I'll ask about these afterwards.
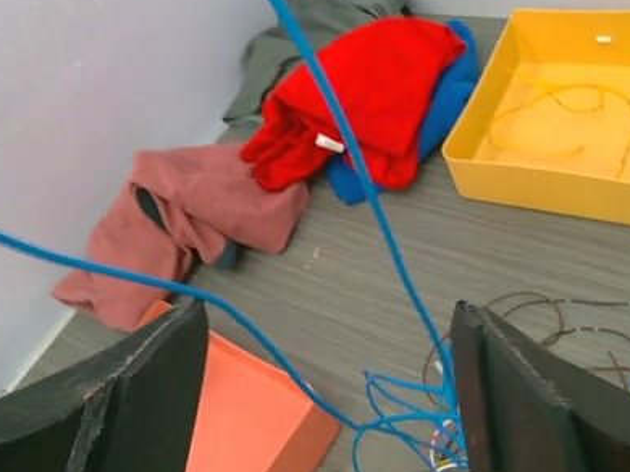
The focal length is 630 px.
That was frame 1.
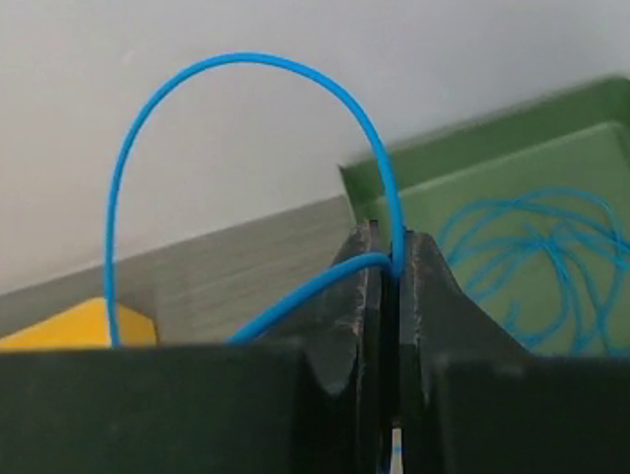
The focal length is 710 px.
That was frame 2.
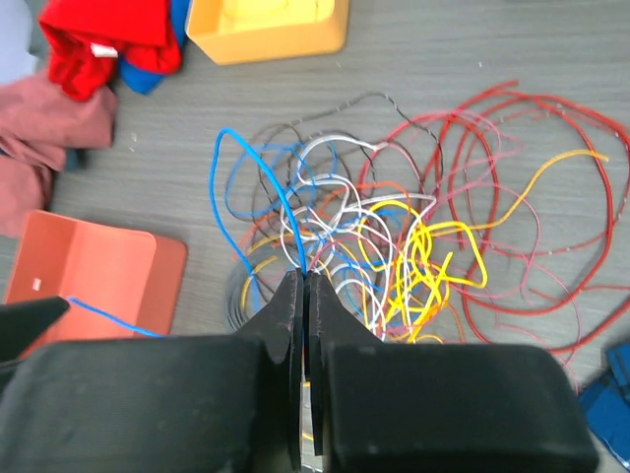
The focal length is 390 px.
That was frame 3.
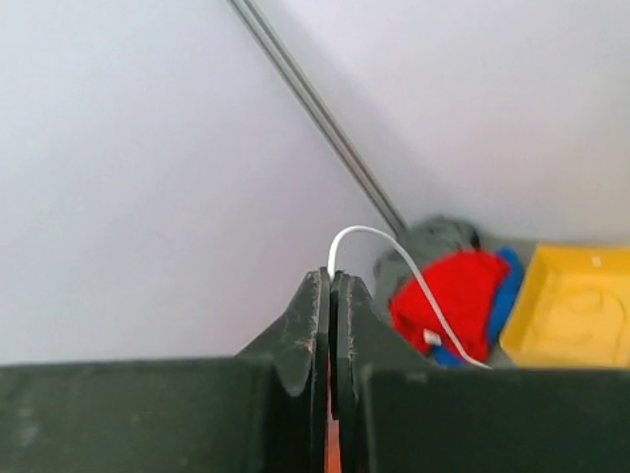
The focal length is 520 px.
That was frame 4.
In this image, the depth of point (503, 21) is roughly 64.9 centimeters.
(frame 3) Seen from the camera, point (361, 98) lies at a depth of 43.2 centimeters.
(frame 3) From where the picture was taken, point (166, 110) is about 51.7 centimeters away.
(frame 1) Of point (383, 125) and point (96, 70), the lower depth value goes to point (383, 125).
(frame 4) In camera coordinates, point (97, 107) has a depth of 79.6 centimeters.
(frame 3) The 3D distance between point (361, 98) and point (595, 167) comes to 24.0 centimeters.
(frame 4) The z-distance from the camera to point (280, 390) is 4.3 centimeters.
